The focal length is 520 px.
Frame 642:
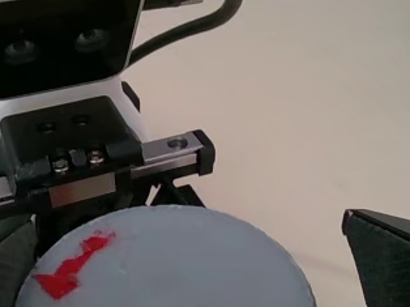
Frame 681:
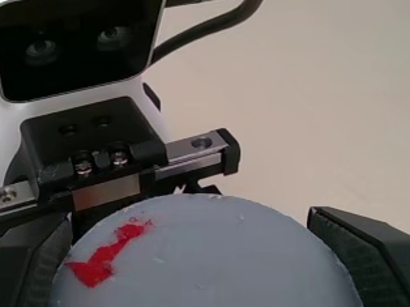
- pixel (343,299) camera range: 3 inches
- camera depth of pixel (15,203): 5 inches
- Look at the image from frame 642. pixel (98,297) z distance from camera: 3 inches
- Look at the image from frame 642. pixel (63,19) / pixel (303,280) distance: 3 inches
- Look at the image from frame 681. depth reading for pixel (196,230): 3 inches
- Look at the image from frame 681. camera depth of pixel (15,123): 6 inches
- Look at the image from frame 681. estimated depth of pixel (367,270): 3 inches
